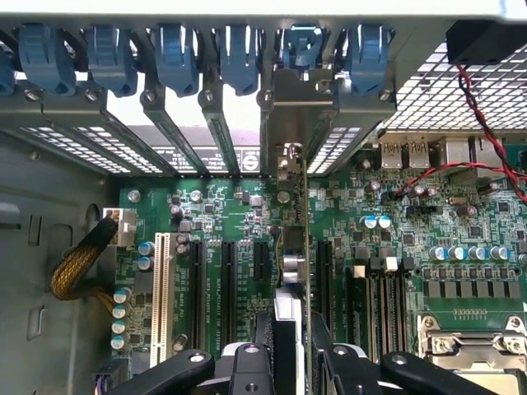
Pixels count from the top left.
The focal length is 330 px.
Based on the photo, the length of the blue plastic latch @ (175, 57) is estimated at 0.8 inches.
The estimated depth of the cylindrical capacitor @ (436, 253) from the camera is 8.3 inches.
